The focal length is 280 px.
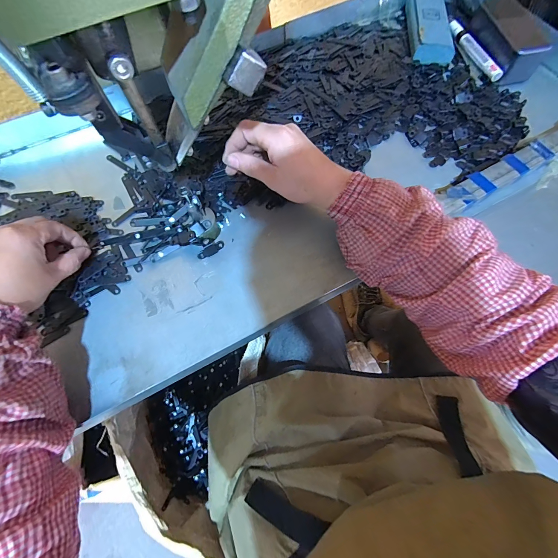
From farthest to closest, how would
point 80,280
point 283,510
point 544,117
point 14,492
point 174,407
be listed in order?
1. point 174,407
2. point 544,117
3. point 283,510
4. point 80,280
5. point 14,492

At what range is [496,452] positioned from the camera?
44.3 centimetres

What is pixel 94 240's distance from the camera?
1.149 ft

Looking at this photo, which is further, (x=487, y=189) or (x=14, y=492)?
(x=487, y=189)

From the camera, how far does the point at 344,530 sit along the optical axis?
0.830ft

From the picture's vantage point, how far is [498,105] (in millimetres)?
415

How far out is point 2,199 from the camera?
37.8 centimetres

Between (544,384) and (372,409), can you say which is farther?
(372,409)

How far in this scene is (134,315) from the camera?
1.049 feet

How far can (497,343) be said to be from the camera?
0.881 feet

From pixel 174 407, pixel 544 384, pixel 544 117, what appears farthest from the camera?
pixel 174 407

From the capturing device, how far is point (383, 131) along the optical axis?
40.1 centimetres

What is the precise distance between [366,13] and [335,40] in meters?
0.088

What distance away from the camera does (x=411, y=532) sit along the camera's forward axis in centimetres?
23.3

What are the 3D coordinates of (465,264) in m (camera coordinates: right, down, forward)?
(0.179, -0.014, 0.271)

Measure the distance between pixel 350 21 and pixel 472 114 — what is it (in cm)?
27.0

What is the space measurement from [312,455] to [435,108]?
526mm

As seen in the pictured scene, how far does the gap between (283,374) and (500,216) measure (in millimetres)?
1562

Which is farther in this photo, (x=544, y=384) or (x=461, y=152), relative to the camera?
(x=461, y=152)

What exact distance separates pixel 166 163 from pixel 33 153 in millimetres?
313

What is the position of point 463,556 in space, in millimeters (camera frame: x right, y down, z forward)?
(133, 201, 206)

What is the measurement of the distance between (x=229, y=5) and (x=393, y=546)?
1.251 ft

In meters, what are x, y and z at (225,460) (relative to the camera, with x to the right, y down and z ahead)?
(-0.086, 0.290, 0.453)
